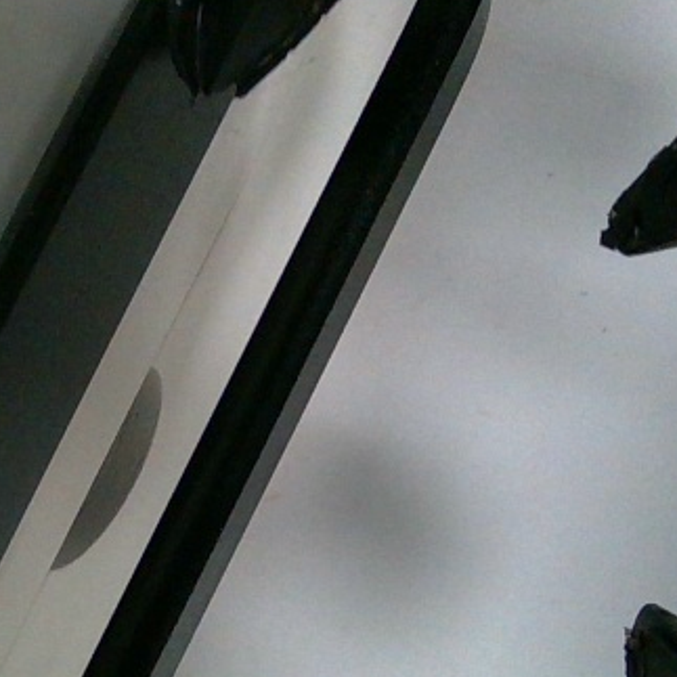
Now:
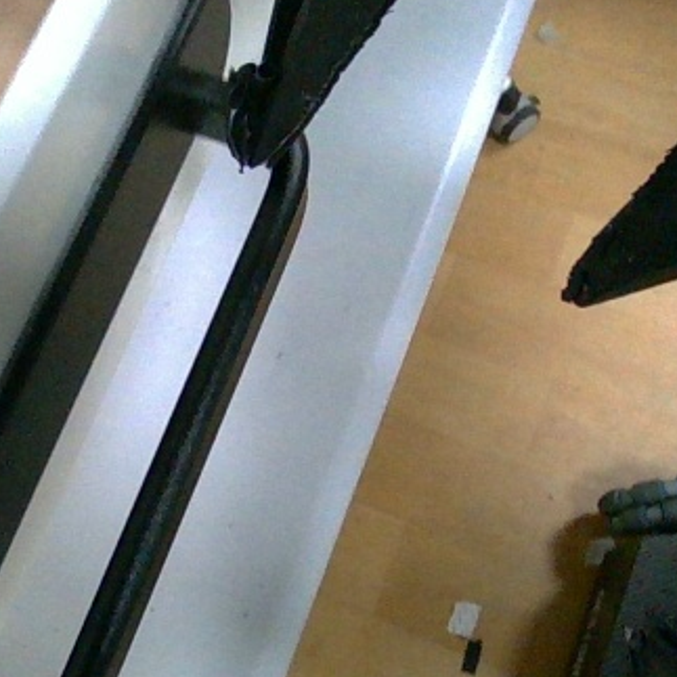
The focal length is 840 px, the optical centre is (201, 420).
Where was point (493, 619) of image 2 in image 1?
out of view
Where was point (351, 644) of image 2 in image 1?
hidden
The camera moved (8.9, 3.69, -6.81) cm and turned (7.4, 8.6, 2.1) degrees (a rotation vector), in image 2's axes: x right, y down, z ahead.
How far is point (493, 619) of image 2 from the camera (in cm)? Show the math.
In image 1: out of view, so can't triangulate
Depth ≈ 102.9 cm
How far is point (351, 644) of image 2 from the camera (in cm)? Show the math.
In image 1: hidden, so can't triangulate
Depth ≈ 105.4 cm
